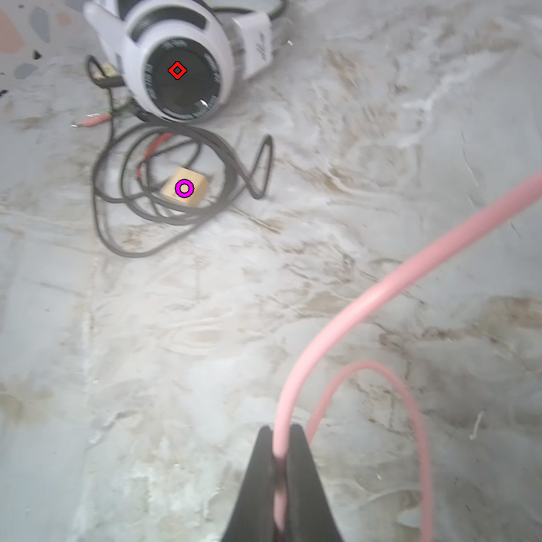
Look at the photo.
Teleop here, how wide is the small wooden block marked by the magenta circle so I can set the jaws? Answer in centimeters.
3.5 cm.

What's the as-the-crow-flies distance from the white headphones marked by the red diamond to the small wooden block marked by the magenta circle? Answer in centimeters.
9.2 cm.

